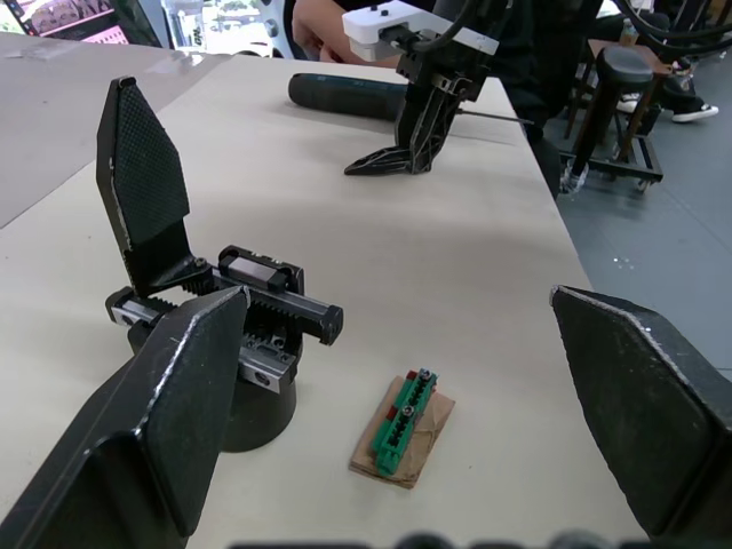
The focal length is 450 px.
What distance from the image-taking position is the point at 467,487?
0.599 ft

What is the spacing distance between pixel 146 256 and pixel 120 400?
11.1cm

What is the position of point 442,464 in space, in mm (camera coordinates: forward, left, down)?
(190, -33, 82)

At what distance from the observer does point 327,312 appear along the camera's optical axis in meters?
0.170

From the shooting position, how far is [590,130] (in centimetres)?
102.3

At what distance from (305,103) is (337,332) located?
0.388 meters

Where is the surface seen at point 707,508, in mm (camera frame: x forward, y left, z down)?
(61, -47, 32)

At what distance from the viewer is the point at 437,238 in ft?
1.051

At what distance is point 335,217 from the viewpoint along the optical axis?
1.096 ft

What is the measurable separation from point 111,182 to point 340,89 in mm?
382

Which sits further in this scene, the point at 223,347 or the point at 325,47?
the point at 325,47

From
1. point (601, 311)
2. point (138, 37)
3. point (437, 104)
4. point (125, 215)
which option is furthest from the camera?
point (138, 37)

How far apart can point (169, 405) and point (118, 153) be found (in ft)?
0.343

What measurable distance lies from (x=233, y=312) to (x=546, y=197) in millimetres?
341

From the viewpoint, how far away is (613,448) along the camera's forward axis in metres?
0.078

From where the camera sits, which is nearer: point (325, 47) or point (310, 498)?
point (310, 498)

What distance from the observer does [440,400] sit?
212 mm

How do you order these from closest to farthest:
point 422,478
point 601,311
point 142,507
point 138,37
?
point 142,507, point 601,311, point 422,478, point 138,37

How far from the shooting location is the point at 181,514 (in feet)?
0.218

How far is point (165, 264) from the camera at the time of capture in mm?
171

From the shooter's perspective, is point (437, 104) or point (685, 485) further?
point (437, 104)

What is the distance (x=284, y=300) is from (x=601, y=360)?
0.119m

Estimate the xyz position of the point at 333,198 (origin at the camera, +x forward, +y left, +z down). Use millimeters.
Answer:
(354, 25, -57)
